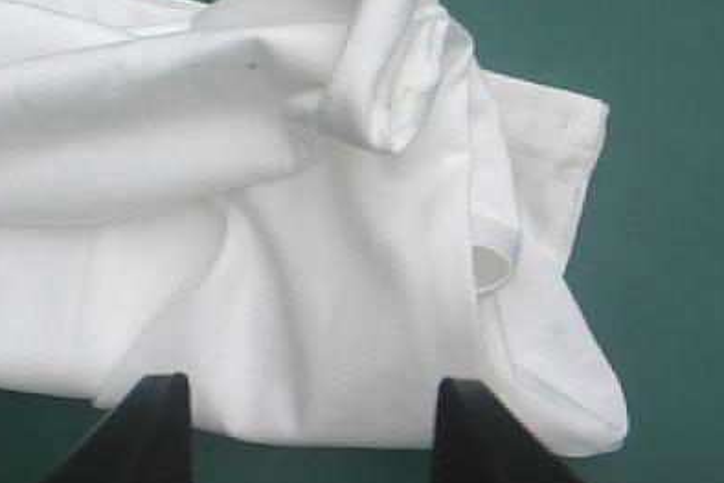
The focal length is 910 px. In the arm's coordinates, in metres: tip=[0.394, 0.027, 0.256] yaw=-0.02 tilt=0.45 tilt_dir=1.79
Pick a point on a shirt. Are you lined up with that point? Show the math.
Shirt: pixel (377, 26)
Spot straight below the gripper: (357, 355)
Gap right in the picture: about 0.005 m
Gap up in the picture: about 0.083 m
Picture right, in the arm's axes = (cos(yaw), sin(yaw)) = (cos(-0.02), sin(-0.02)) = (1.000, -0.020)
Picture up, in the arm's axes = (-sin(yaw), cos(yaw)) = (0.020, 1.000)
Move = gap right * picture right + gap up * picture up = 0.005 * (1.000, -0.020) + 0.083 * (0.020, 1.000) = (0.007, 0.083) m
New position = tip + move = (0.394, 0.027) + (0.007, 0.083) = (0.401, 0.110) m
Distance to move = sqrt(0.007^2 + 0.083^2) = 0.083 m
Lined up (within 0.02 m)? 0.083 >= 0.02, so no
